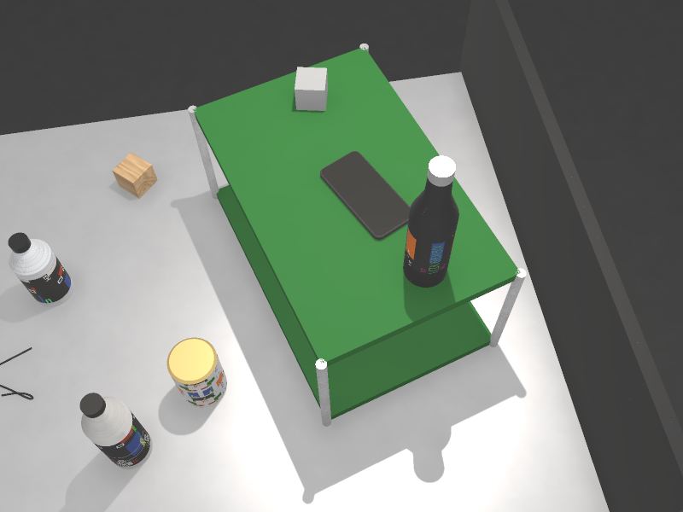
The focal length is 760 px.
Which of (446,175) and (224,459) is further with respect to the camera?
(224,459)

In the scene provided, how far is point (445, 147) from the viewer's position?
1440 millimetres

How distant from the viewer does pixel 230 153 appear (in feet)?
3.74

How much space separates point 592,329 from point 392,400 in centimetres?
32.5

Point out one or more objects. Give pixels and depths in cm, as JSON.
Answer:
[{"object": "phone", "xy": [366, 194], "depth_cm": 108.8}, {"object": "cube", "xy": [135, 175], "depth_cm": 135.3}]

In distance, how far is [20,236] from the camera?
116.0 cm

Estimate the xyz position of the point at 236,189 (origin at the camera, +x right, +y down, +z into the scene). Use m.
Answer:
(-0.153, -0.097, 1.105)

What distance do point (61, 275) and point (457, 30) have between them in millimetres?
1892

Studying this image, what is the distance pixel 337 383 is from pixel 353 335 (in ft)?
0.73

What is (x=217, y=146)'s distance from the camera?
3.760 feet

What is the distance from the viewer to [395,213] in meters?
1.07

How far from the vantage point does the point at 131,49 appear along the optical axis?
2.67m

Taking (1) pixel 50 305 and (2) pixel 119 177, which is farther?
(2) pixel 119 177

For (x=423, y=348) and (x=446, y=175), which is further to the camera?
(x=423, y=348)

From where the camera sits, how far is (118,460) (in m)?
1.10

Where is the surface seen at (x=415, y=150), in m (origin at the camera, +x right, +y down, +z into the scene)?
(0.111, -0.159, 1.137)

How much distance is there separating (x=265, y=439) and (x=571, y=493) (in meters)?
0.46

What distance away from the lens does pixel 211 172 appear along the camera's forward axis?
131.8 cm
